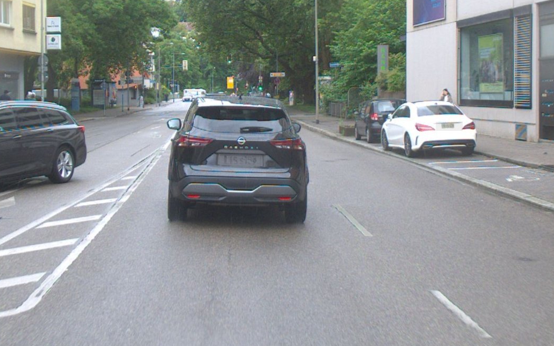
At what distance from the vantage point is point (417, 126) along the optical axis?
2237 cm

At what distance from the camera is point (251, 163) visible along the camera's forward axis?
10.1 m

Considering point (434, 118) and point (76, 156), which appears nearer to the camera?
point (76, 156)

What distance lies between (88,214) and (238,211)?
118 inches

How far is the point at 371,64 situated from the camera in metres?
49.0

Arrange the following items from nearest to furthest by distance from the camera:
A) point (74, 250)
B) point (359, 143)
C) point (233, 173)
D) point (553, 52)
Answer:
point (74, 250), point (233, 173), point (553, 52), point (359, 143)

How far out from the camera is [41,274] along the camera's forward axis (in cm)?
836

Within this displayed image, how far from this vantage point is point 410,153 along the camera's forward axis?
75.2 feet

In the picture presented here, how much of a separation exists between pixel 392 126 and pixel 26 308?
1858 cm

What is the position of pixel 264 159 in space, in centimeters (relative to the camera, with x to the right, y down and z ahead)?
(-16, -16, 1013)

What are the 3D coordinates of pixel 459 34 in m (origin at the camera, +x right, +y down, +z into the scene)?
(6.92, -5.01, 32.15)

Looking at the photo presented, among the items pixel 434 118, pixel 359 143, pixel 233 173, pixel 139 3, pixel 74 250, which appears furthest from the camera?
pixel 139 3

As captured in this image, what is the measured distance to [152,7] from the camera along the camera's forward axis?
64917 mm

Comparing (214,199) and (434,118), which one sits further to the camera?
(434,118)

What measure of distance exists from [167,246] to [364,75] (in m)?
41.4

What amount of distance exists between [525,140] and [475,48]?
716 cm

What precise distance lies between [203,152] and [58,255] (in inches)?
79.5

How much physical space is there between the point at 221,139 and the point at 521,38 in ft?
63.0

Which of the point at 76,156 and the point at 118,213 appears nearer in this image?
the point at 118,213

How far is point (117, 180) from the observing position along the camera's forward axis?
16579 millimetres

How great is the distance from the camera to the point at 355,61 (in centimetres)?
4900

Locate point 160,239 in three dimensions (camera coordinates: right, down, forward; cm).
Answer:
(-143, 77, 1050)

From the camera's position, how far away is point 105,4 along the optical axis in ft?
197
